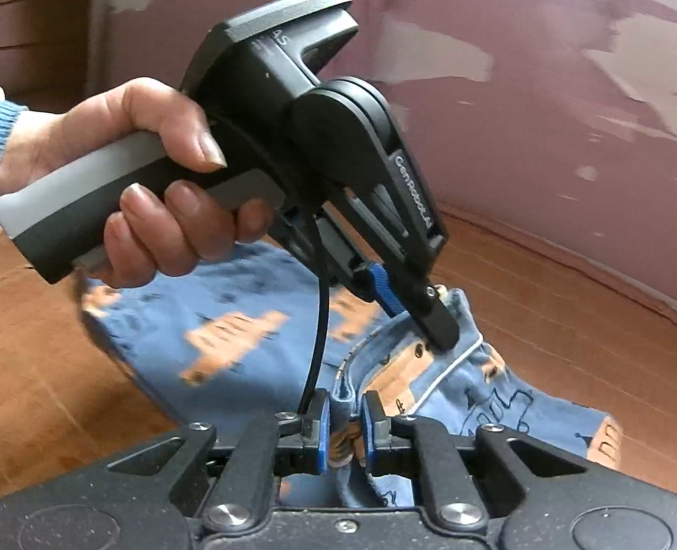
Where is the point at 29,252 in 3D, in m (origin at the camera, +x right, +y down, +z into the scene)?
(-0.107, -0.010, 0.107)

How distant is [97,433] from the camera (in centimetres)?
19.0

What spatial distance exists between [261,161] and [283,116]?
0.074 ft

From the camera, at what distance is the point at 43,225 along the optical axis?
0.363ft

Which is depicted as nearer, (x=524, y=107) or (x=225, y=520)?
(x=225, y=520)

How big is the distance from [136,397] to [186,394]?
0.112ft

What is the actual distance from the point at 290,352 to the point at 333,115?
7.27 inches

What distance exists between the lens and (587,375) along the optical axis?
31.3 cm

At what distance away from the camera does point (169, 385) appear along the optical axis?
23.3cm

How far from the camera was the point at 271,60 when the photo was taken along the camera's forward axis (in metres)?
0.140

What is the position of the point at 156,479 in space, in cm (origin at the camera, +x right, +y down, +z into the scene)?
(-3.5, 3.8, 6.2)

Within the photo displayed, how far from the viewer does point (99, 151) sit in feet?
0.427

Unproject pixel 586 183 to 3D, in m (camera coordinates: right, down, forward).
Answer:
(0.389, -0.151, 0.525)

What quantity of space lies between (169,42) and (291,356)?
103.5 cm

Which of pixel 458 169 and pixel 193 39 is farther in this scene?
pixel 193 39

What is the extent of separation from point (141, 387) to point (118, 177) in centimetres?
15.3

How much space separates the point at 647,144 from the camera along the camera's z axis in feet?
1.458

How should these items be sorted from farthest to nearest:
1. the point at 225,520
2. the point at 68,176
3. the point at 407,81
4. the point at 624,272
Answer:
the point at 407,81
the point at 624,272
the point at 68,176
the point at 225,520

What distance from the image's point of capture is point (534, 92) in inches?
20.57

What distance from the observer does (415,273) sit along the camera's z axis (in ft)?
0.580

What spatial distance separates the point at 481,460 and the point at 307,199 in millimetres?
127

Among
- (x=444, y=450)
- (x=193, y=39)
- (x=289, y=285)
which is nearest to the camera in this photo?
(x=444, y=450)

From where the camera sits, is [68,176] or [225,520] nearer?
[225,520]
